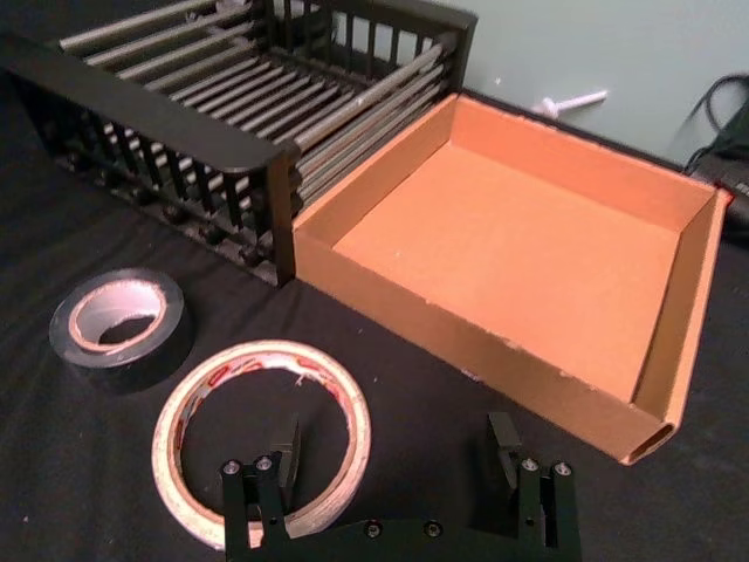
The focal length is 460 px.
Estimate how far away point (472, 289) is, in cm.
27.5
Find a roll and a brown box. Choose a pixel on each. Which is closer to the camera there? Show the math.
Roll: pixel (125, 362), depth ≈ 20.1 cm
Brown box: pixel (542, 258), depth ≈ 29.8 cm
Depths: 20.1 < 29.8
Closer: roll
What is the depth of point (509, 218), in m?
0.324
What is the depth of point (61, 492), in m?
0.185
